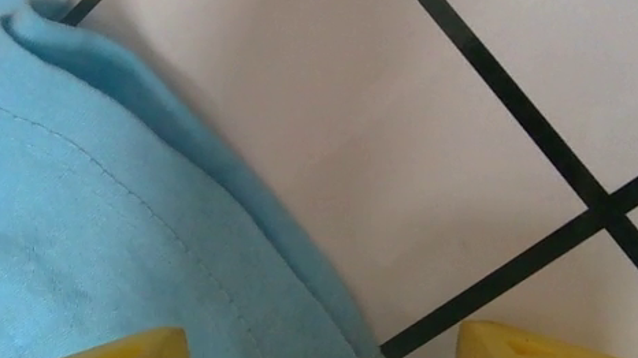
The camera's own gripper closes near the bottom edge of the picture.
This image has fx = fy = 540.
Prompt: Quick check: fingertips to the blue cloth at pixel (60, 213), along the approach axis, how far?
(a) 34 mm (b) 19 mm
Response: (a)

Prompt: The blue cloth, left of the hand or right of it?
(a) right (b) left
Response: (b)

